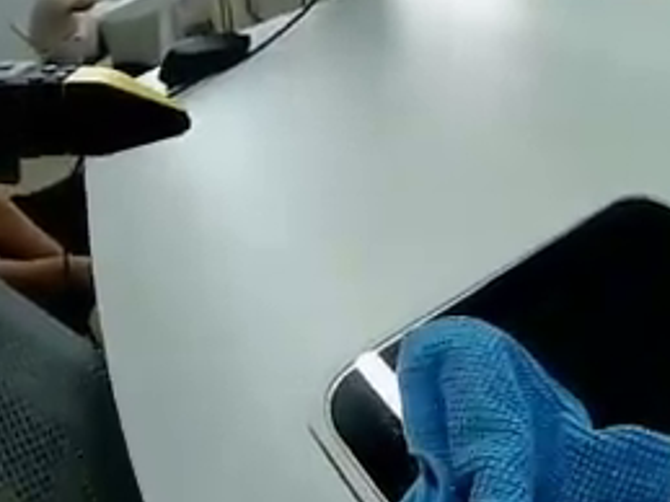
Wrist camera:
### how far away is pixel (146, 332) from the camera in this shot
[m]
0.229 metres

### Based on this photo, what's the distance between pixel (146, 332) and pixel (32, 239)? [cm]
76.3 centimetres

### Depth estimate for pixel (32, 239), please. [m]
0.844 metres

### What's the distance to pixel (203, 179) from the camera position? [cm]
32.7 centimetres

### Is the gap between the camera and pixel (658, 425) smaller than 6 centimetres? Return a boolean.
false

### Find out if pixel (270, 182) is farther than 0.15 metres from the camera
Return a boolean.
true

